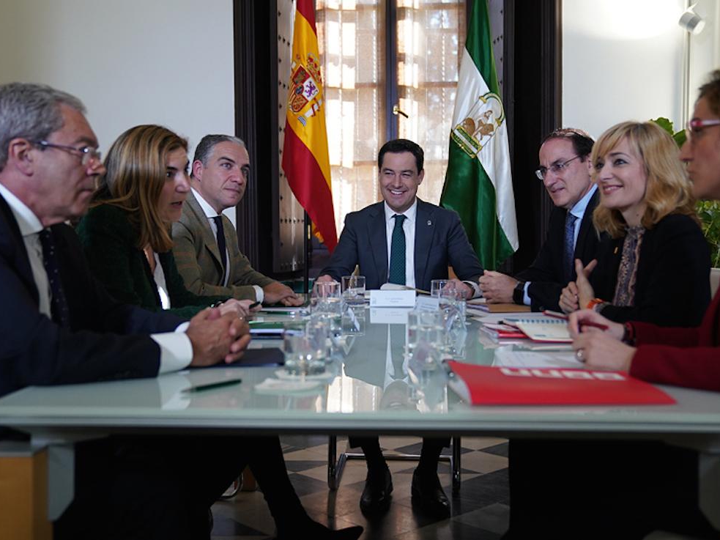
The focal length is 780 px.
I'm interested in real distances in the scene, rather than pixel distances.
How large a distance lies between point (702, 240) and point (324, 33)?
4743 millimetres

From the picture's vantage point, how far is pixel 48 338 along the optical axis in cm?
139

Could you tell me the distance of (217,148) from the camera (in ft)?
12.1

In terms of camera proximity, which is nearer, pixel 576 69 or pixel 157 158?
pixel 157 158

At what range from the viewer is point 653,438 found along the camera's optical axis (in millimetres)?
1252

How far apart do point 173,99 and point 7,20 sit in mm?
1191

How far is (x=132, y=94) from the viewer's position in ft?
17.2

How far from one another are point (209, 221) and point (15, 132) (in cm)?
197

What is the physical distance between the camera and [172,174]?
2.58 metres

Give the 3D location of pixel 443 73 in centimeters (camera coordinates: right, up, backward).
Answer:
(68, 160, -638)

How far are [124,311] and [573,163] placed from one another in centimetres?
215

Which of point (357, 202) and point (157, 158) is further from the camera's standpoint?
point (357, 202)

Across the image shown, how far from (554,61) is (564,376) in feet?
14.0

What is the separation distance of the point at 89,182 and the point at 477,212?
3.85 metres

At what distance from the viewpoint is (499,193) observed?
17.6ft

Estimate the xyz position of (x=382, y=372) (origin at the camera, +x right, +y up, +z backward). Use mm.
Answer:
(47, -211, -1617)

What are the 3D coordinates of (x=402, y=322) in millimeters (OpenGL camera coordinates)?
(136, -169, -2515)

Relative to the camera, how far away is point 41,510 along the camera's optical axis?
1284 mm

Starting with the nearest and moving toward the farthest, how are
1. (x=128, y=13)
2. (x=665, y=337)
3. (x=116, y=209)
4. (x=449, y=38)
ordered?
(x=665, y=337)
(x=116, y=209)
(x=128, y=13)
(x=449, y=38)

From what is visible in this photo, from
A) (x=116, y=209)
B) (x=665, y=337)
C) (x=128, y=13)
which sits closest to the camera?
(x=665, y=337)

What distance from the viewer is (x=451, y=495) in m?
3.10

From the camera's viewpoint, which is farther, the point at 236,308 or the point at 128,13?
the point at 128,13

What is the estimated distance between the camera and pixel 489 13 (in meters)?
5.78
